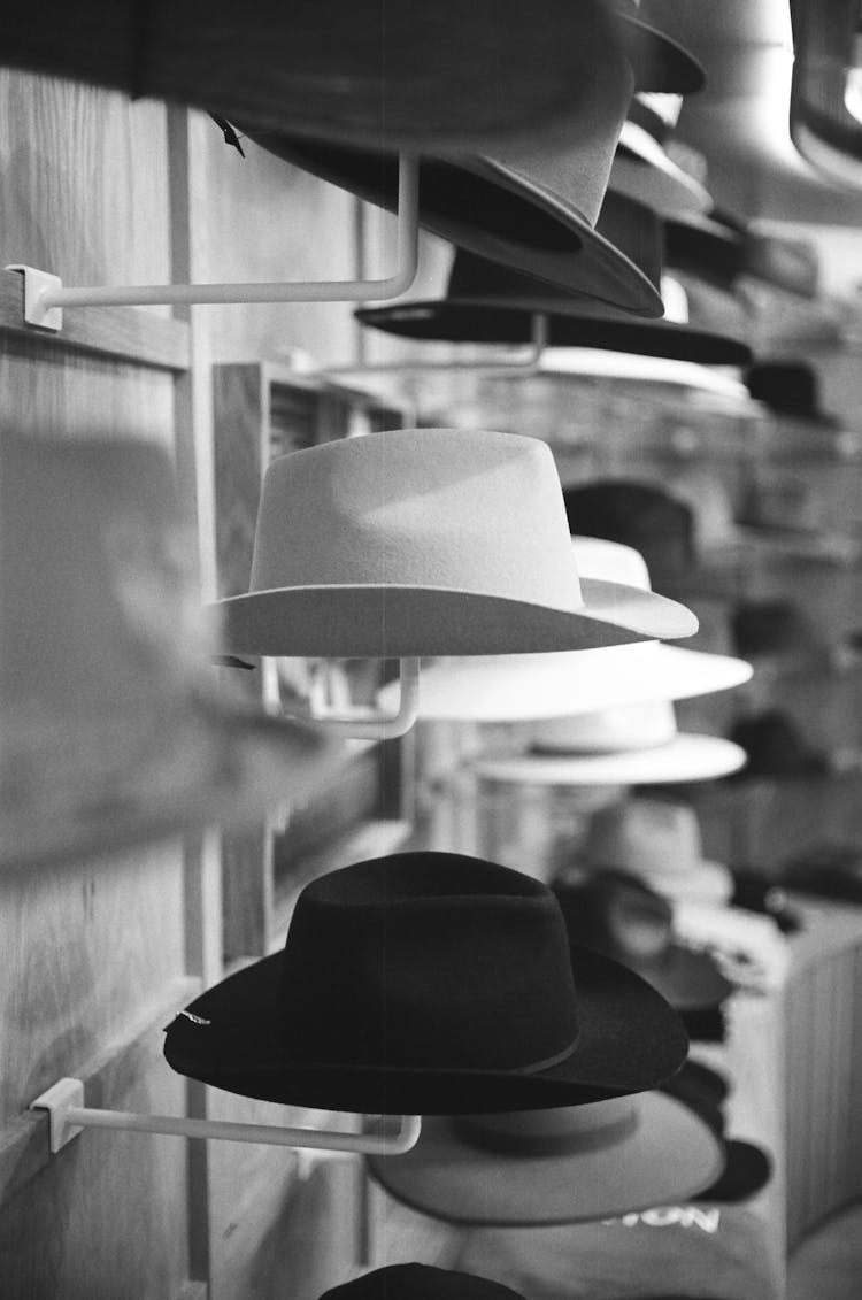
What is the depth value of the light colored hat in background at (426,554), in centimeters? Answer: Around 144.7 cm.
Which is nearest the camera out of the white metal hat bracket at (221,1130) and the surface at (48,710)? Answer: The nearer one is the surface at (48,710).
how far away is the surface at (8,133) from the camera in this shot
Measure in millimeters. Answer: It's roughly 1409 mm from the lens.
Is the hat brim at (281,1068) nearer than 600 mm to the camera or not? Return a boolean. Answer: false
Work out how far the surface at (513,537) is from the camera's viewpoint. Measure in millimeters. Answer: Somewhere near 1472 mm.
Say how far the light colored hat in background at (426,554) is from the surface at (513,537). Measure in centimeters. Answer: I get 6.3 cm.
